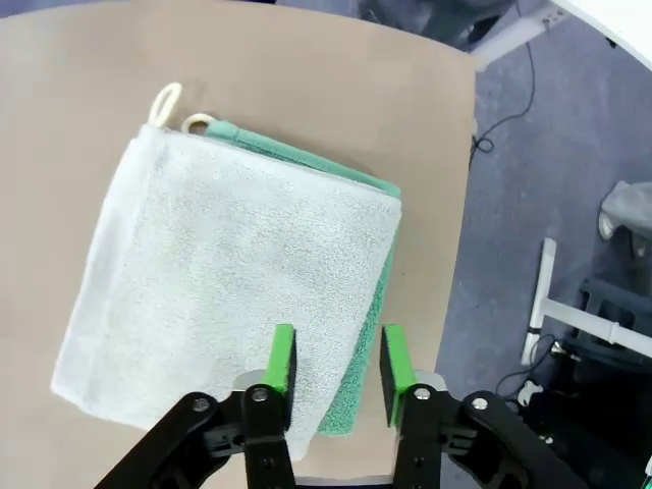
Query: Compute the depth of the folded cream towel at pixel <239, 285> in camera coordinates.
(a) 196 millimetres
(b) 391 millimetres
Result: (a)
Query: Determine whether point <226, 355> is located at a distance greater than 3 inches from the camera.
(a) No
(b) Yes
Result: (b)
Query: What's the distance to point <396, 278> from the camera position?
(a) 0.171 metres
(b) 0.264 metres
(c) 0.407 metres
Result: (b)
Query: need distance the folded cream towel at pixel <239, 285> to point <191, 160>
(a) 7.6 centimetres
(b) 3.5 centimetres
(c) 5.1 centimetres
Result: (a)
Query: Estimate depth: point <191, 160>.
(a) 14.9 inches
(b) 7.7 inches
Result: (b)
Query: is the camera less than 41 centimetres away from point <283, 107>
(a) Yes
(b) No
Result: (a)
